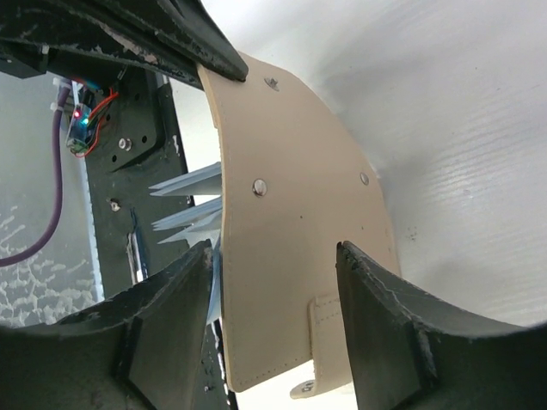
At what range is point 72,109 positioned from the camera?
0.376 metres

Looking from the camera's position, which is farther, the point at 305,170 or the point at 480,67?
the point at 480,67

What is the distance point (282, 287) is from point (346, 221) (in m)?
0.049

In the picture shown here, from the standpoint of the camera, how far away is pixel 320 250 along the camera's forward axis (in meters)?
0.153

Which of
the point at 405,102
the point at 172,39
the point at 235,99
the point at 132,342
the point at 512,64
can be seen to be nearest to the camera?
the point at 132,342

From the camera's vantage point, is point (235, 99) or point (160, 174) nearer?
point (235, 99)

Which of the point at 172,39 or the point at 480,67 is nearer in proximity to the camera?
the point at 172,39

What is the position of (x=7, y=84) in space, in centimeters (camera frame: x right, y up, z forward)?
(-33.1, 15.0, 46.2)

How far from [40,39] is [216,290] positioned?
93mm

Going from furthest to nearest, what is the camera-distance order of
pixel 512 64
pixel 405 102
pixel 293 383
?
pixel 293 383
pixel 405 102
pixel 512 64

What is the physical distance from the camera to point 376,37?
21.5cm

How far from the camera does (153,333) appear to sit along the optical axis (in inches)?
3.08

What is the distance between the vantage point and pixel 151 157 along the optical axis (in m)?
0.307

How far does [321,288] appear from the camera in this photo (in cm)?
15.1

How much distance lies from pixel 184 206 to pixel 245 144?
0.533 ft

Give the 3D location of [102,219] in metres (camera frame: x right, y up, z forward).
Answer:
(-0.152, -0.013, 0.332)

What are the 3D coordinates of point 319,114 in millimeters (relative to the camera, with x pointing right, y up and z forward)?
(23, 45, 184)

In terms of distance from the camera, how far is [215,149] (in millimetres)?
275

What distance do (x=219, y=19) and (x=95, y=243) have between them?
0.221 meters

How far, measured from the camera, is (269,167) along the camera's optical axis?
5.52 inches

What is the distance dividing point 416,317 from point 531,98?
0.154 metres

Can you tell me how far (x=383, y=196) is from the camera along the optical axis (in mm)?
205

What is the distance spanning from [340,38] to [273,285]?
16.6 centimetres
